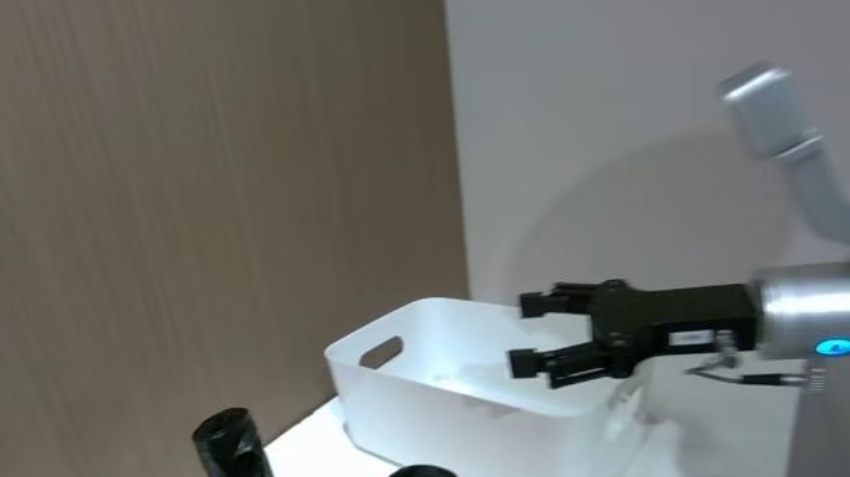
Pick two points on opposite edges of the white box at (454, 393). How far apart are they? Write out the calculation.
Real size ≈ 32.4 cm
Endpoints: (331, 370), (645, 431)
Size in the image = √((645 − 331)² + (431 − 370)²) = 320 px
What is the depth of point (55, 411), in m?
0.484
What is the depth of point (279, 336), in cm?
67.7
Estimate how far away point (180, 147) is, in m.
0.547
